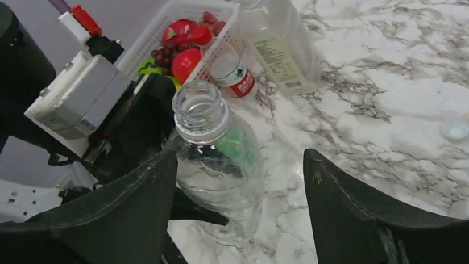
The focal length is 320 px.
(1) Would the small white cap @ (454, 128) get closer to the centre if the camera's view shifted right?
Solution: yes
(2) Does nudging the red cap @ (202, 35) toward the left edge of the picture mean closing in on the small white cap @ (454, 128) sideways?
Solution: no
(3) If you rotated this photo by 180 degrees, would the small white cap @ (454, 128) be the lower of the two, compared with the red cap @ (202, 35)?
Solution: no
